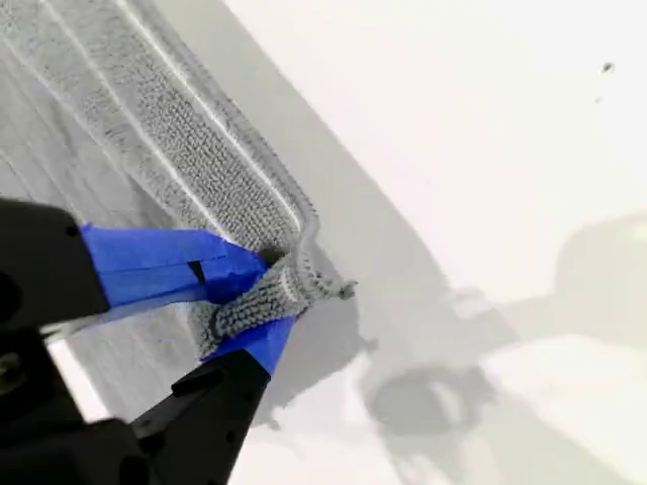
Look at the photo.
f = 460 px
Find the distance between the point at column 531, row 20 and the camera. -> It's about 15.5 centimeters away.
